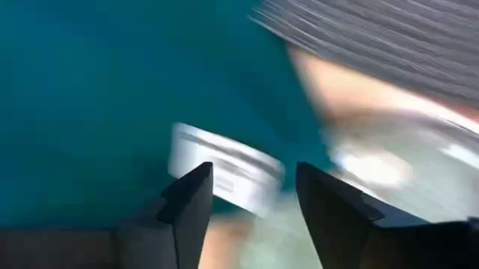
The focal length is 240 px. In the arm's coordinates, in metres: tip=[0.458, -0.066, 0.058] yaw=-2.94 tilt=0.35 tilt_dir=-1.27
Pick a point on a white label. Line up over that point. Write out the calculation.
White label: at (225, 175)
Where the gripper would land: (257, 162)
Offset right in the picture ≈ -0.022 m
Offset up in the picture ≈ -0.010 m
Picture right, in the arm's axes = (cos(yaw), sin(yaw)) = (cos(-2.94), sin(-2.94)) = (-0.980, -0.200)
Picture up, in the arm's axes = (-sin(yaw), cos(yaw)) = (0.200, -0.980)
Move = offset right * picture right + offset up * picture up = -0.022 * (-0.980, -0.200) + (-0.010) * (0.200, -0.980) = (0.020, 0.014) m
New position = tip + move = (0.458, -0.066) + (0.020, 0.014) = (0.478, -0.052) m
Length of the move = sqrt(0.020^2 + 0.014^2) = 0.024 m
Lined up already (within 0.02 m)? 0.024 >= 0.02, so no
